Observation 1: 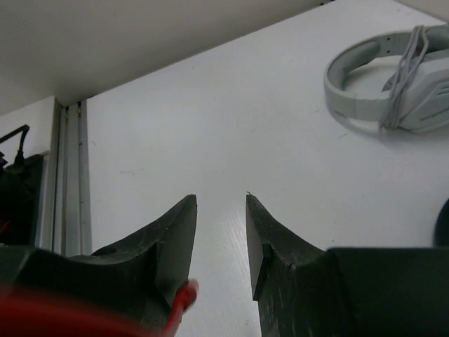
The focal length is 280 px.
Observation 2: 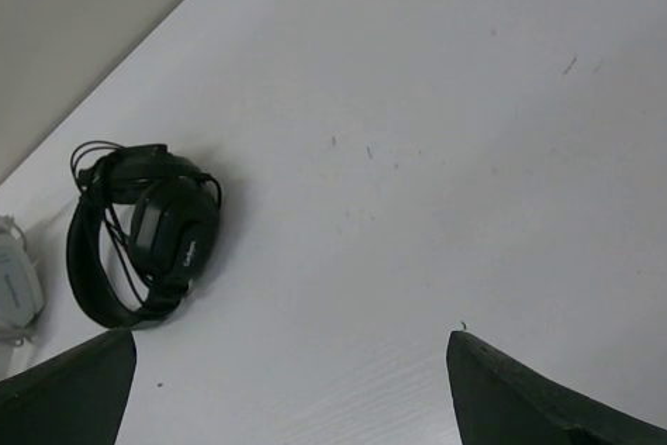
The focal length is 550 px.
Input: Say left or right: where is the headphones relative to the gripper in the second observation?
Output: left
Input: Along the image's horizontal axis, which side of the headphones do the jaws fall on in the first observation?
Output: left
